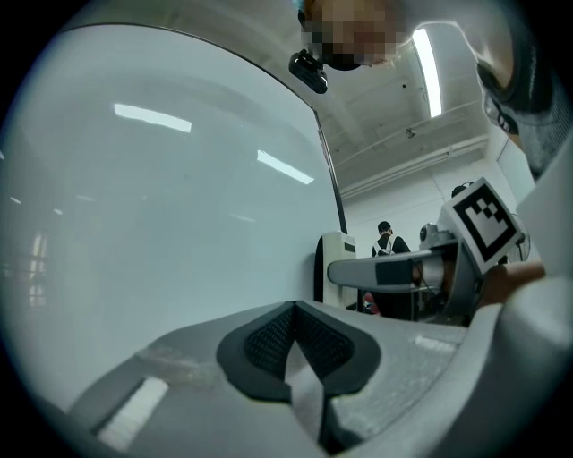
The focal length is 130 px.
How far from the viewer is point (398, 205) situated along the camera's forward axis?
1.961 metres

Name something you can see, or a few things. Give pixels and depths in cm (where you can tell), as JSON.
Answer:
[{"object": "eraser", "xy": [335, 247]}, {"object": "whiteboard", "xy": [162, 207], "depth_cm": 8.7}]
